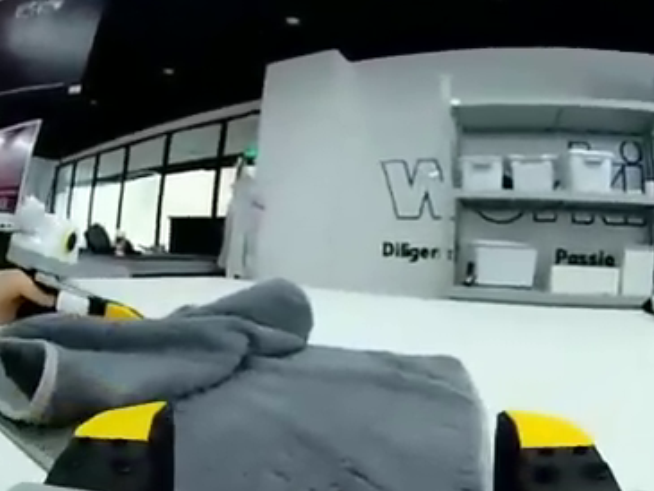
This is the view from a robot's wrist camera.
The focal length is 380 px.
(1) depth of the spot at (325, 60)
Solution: roughly 302 centimetres
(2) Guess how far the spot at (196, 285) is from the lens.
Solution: roughly 104 centimetres
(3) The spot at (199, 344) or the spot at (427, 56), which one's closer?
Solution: the spot at (199, 344)
